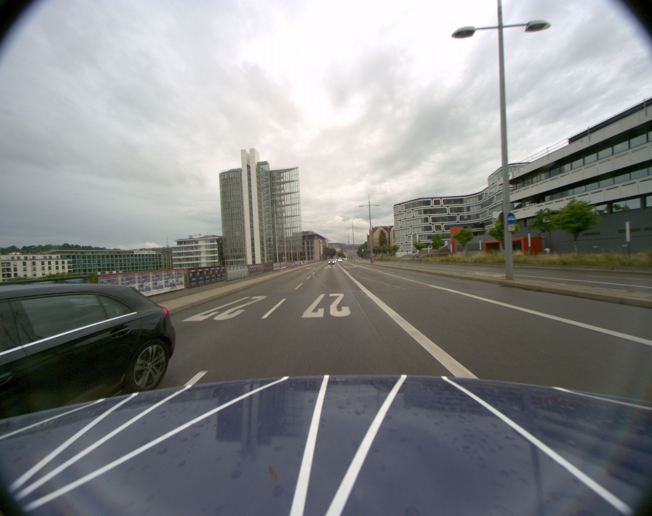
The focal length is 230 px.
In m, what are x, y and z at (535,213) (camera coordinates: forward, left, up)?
(43.91, -39.95, 9.03)

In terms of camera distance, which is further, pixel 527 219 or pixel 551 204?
pixel 527 219

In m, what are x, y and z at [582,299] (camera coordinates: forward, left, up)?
(7.59, -8.46, -1.29)

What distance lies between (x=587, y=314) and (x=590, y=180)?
45.2 m

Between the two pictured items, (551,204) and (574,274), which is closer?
(574,274)

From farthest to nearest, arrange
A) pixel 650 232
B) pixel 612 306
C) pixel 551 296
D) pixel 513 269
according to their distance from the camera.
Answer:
pixel 650 232 → pixel 513 269 → pixel 551 296 → pixel 612 306

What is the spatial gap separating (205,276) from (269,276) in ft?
34.5

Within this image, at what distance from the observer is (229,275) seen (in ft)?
47.9

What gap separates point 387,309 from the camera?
26.7ft

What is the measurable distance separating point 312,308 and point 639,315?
889 centimetres

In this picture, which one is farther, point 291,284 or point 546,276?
point 546,276

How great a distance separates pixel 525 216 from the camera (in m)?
46.3

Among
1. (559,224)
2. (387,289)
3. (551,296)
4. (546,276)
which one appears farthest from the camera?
(559,224)

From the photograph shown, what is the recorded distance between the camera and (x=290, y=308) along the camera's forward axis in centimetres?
800

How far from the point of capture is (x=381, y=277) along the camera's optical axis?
2081cm

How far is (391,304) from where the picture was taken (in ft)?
29.0

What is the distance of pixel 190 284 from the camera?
10.5 metres

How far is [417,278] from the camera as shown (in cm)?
1789

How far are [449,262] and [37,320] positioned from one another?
1722 inches

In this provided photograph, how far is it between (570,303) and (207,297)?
15.1m

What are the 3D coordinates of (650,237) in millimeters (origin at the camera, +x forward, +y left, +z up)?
(29506, -41630, 2987)

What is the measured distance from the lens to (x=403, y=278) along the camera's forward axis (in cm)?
1930

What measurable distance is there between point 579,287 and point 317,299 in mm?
13036
